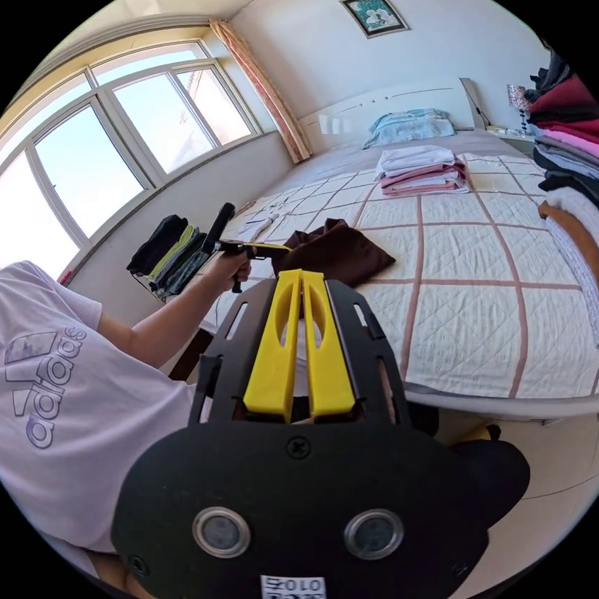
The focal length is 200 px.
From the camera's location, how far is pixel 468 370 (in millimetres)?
212

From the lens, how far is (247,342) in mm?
79

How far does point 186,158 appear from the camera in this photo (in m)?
1.32

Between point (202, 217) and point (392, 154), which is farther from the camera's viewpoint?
point (202, 217)

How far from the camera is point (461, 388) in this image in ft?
0.71

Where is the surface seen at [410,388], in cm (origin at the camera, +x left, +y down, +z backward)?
(-17.7, 14.2, -27.0)

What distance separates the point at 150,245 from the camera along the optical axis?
782 mm

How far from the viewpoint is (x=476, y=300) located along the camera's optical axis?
0.24 m

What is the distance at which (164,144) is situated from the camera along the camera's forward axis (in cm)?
115.4

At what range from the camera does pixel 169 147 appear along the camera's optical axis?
1.19m

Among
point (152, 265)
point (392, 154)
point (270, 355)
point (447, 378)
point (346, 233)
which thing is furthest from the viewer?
point (152, 265)

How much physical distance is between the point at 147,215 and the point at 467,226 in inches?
65.00

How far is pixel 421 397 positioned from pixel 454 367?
73 mm

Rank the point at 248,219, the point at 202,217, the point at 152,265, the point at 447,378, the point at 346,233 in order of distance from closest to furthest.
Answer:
the point at 447,378 < the point at 346,233 < the point at 152,265 < the point at 248,219 < the point at 202,217

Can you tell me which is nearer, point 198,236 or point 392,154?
point 392,154

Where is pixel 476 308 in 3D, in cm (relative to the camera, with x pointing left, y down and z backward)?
(-27.4, 1.4, -23.3)

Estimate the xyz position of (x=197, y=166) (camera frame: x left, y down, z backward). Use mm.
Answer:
(827, -1064, -1271)

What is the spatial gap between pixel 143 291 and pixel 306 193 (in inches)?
47.57

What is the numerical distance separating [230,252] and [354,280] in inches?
10.59

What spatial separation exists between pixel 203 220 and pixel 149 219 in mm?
414

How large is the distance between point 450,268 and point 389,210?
30.6cm

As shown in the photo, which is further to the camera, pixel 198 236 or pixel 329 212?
pixel 198 236

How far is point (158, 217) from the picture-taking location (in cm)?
111.7
